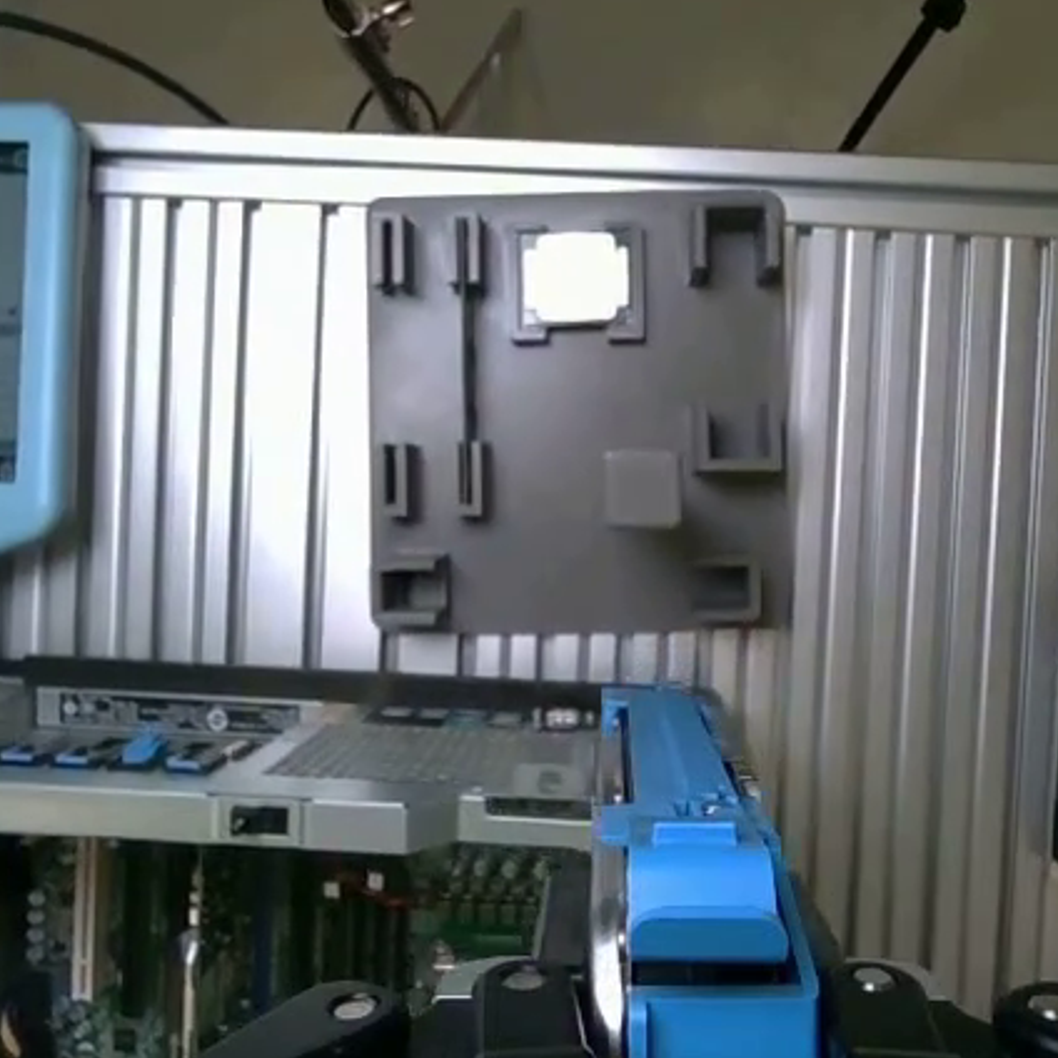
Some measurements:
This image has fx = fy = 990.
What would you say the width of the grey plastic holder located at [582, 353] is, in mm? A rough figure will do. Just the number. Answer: 201
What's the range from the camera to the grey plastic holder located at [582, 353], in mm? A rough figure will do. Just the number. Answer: 485
